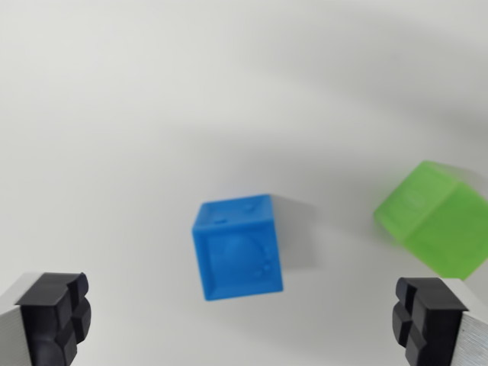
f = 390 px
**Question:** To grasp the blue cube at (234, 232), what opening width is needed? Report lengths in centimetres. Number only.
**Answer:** 5.3

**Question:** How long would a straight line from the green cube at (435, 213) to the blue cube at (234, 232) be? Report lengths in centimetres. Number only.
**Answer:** 12.8

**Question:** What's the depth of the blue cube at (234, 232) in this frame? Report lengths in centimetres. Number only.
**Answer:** 25.1

